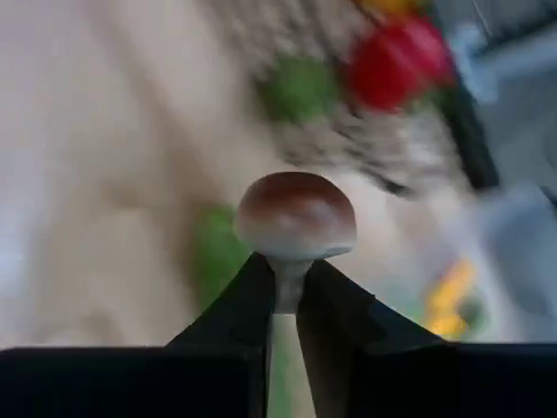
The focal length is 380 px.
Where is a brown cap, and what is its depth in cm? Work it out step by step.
Pixel: (296, 225)
Edge pixels: (295, 172), (295, 260)
Apparent span = 260 - 172 = 88 px
True span ≈ 2.0 cm
Distance from the camera = focal length * true span / apparent span = 380 * 2.0 / 88 = 8.6 cm
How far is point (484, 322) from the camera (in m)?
0.356
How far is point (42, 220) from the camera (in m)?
0.215
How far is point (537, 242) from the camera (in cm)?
31.8
